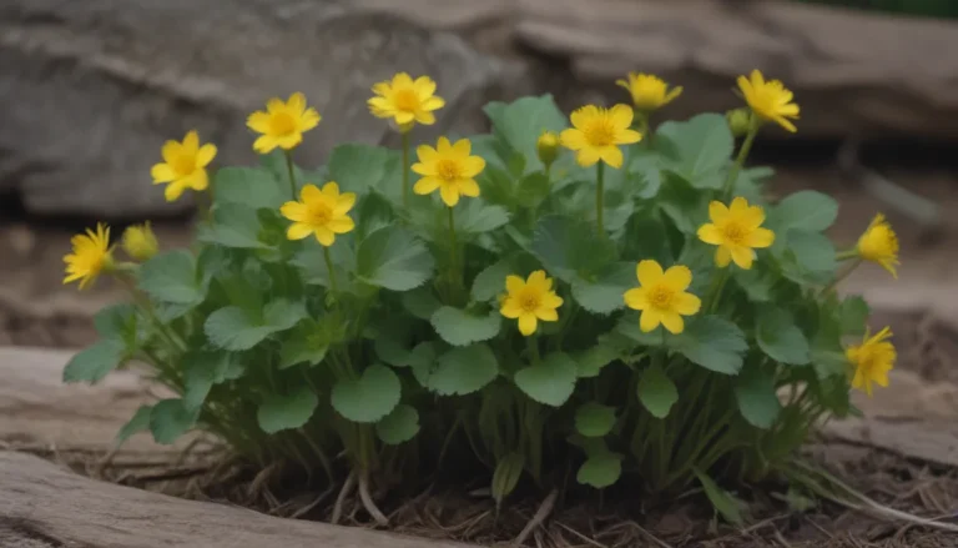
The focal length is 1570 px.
Tell me if the yellow flower at pixel (600, 134) is wider than 1 cm. Answer yes or no.
yes
Need the green leaf at pixel (250, 326)'s length.
3.8 cm
What's the depth of the flower stem at pixel (741, 157) in this frame?
61.2 cm
Straight-line distance, the green stem at pixel (453, 251) to the green leaf at pixel (250, 326)?
8.2 cm
